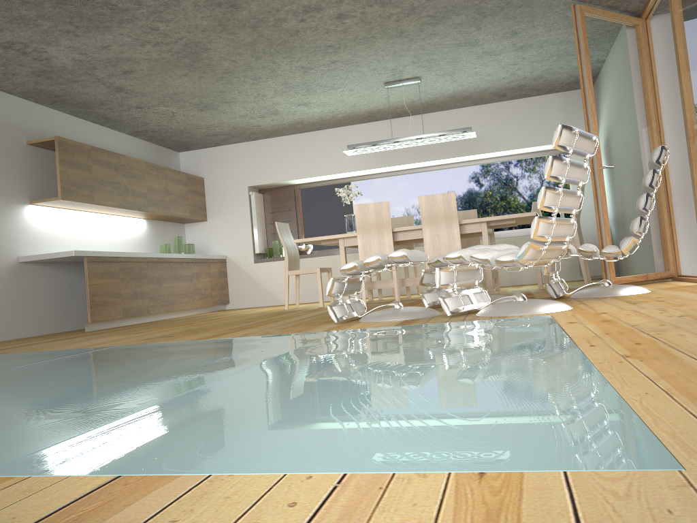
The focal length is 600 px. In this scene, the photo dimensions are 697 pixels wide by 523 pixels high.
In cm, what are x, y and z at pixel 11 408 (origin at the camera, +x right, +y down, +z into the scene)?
(-96, 47, 171)

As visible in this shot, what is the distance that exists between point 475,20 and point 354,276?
2.73 metres

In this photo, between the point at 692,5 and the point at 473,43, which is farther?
the point at 473,43

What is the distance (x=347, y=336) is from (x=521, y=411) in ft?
6.06

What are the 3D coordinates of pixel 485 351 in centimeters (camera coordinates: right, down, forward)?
(45, 36, 200)

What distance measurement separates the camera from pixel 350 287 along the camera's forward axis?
4.07m

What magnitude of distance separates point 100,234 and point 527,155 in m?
5.67

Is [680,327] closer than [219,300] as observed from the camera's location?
Yes

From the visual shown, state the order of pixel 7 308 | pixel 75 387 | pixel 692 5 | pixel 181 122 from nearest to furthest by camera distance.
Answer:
pixel 75 387, pixel 692 5, pixel 7 308, pixel 181 122

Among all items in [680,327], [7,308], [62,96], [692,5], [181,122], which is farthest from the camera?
[181,122]

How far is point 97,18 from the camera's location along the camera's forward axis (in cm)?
463

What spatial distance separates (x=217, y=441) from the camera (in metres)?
1.12

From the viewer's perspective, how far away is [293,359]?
2.23 metres

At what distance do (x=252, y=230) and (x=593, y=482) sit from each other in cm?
837

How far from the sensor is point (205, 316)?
7.16 meters

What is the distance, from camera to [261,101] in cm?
707

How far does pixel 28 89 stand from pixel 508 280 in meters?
6.00

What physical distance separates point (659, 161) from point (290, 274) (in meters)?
4.08

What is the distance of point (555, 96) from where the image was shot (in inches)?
310

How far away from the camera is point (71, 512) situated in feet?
2.67

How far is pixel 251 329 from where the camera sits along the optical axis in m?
4.14

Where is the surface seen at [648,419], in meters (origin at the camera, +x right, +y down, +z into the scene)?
(0.50, 0.29, 1.01)

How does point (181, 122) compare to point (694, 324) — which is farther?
point (181, 122)
